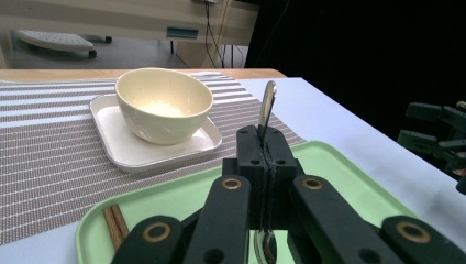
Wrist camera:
<question>Tell me the width of the bowl in the real world. Answer in cm. Roughly is fine.</question>
<answer>About 11 centimetres across.</answer>
<question>distance from the bowl at pixel column 165, row 100 to the tray at pixel column 136, row 155, in cm? Roughly is fine.</question>
<answer>~10 centimetres</answer>
